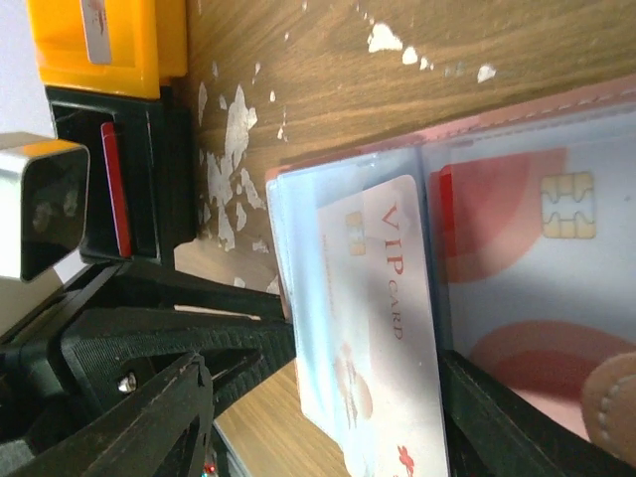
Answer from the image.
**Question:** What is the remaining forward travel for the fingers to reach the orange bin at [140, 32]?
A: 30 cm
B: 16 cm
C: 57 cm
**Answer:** B

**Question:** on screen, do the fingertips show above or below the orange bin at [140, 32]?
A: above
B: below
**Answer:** B

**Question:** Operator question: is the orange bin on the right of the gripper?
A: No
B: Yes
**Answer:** A

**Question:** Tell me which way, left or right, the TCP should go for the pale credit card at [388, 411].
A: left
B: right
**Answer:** B

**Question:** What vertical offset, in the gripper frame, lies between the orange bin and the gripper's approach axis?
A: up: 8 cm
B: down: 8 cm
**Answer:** A

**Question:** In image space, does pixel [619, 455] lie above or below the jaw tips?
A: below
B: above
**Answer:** A

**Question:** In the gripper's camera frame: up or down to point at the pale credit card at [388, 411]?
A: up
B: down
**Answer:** B

